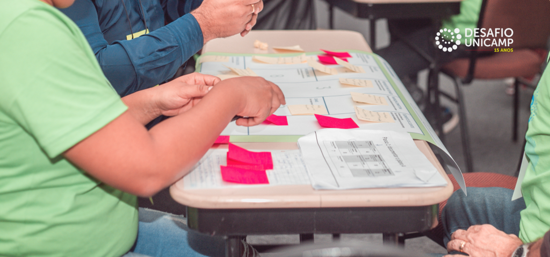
more remote of the pink sticky note at pixel (244, 176) and the printed worksheet at pixel (332, 98): the printed worksheet
more remote of the spot at pixel (39, 54) and the white paper at pixel (366, 161): the white paper at pixel (366, 161)
more remote of the spot at pixel (392, 168) and the spot at pixel (77, 93): the spot at pixel (392, 168)
the printed worksheet at pixel (332, 98) to the pink sticky note at pixel (244, 176) dist: 18.7 in
viewer distance to the spot at pixel (240, 204): 41.0 in
dist the white paper at pixel (366, 161) to the spot at pixel (240, 204): 10.8 in
